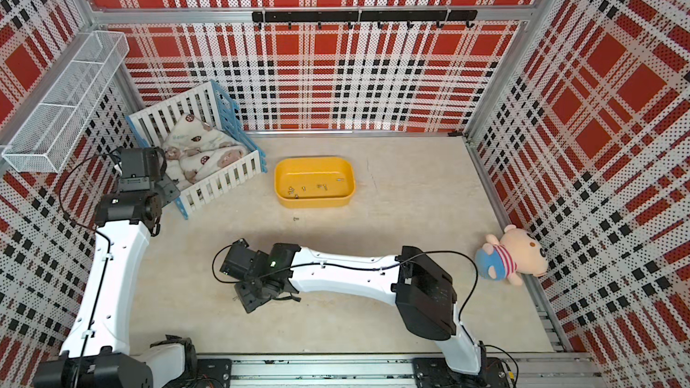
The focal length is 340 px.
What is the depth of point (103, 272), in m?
0.45
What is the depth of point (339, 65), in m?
1.08
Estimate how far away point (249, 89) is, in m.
1.16
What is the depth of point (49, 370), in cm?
37.5
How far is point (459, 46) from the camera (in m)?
1.02
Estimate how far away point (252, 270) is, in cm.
62.4
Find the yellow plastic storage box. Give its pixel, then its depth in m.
(301, 182), 1.089 m
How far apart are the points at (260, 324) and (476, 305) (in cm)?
50.7
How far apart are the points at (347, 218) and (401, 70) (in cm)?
51.1
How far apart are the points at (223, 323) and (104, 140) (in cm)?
63.1
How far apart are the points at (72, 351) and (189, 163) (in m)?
0.75
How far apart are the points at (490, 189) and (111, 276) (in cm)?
113.4
